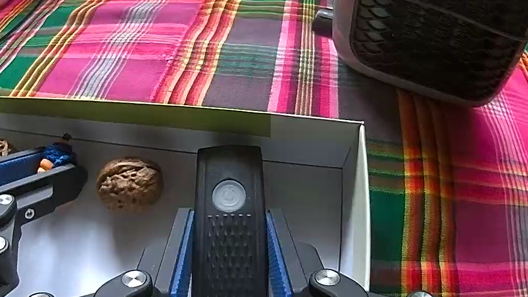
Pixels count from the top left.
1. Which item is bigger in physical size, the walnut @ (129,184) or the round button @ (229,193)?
the walnut
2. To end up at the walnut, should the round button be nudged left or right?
left
